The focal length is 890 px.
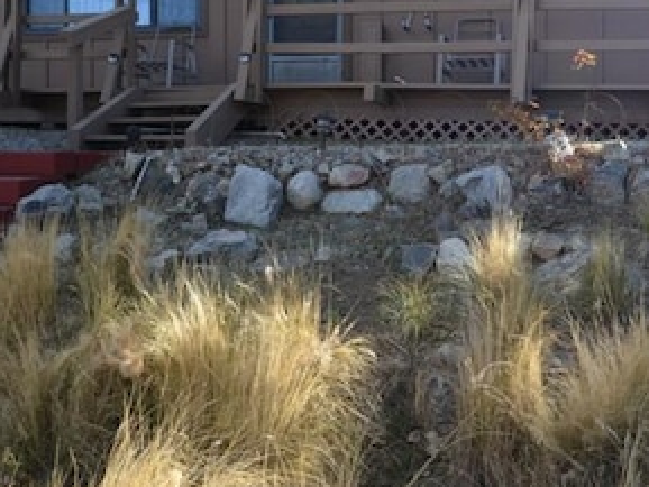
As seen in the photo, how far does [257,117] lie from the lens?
7950 mm

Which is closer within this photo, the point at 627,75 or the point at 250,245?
the point at 250,245

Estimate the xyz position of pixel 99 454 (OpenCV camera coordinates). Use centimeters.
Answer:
(-78, 73, 319)

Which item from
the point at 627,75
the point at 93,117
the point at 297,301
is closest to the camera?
the point at 297,301

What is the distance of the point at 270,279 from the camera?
4045 millimetres

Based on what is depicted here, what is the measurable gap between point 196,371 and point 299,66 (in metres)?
6.81

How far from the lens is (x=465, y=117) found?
7710mm

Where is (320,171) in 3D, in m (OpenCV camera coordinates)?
(-0.03, -0.45, 5.56)

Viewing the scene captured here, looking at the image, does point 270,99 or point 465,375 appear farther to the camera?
point 270,99

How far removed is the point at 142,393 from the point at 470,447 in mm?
1181

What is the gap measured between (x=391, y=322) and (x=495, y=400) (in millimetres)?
994

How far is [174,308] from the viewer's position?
365cm

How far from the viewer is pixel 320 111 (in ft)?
26.0

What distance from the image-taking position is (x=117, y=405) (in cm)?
334

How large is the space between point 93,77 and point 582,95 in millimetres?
5063

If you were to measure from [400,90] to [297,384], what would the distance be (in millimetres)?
4983

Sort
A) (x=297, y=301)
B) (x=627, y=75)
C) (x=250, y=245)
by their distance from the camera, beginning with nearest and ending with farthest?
(x=297, y=301) → (x=250, y=245) → (x=627, y=75)

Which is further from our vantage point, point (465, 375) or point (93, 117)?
point (93, 117)

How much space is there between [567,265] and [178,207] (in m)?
2.43

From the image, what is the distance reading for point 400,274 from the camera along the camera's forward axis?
4567mm

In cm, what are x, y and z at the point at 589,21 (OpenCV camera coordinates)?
(270, -226, 888)

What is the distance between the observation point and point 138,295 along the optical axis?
14.2 ft

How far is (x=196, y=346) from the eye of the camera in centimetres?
335
